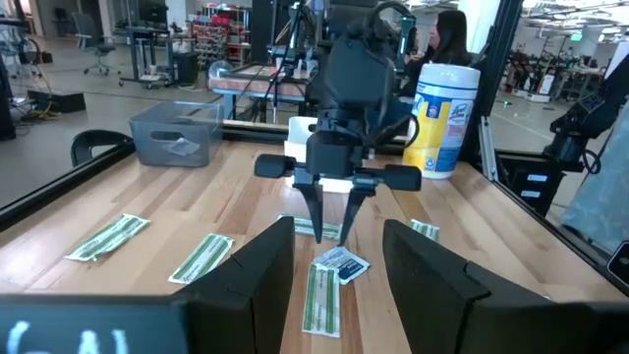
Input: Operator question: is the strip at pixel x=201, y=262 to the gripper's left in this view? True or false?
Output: True.
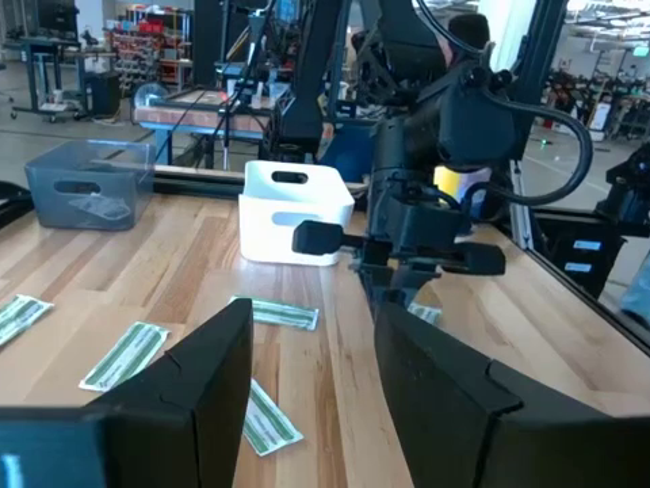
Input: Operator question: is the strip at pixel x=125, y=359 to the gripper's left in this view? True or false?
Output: True.
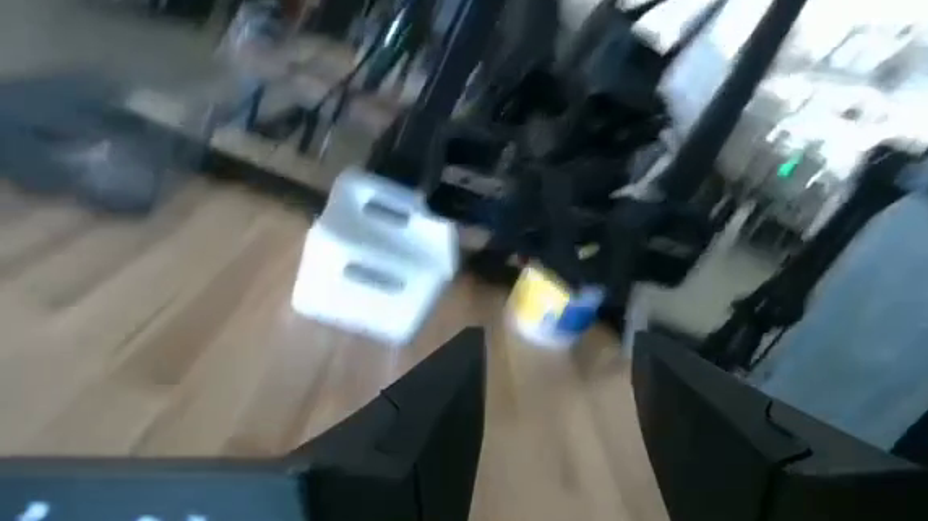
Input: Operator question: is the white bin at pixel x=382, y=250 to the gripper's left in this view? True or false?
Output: True.
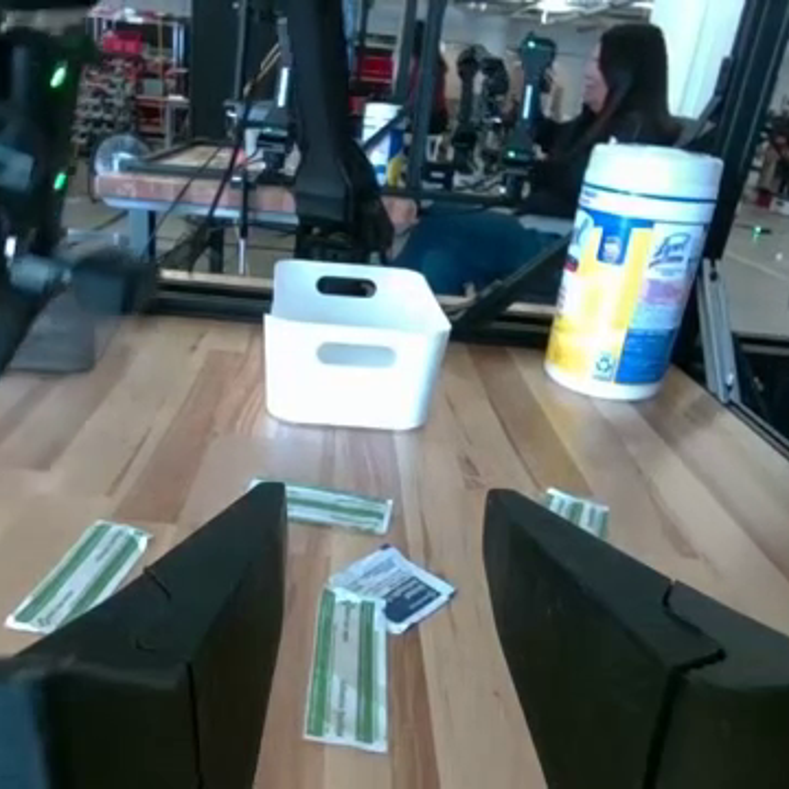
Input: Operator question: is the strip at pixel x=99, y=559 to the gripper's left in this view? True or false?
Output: True.
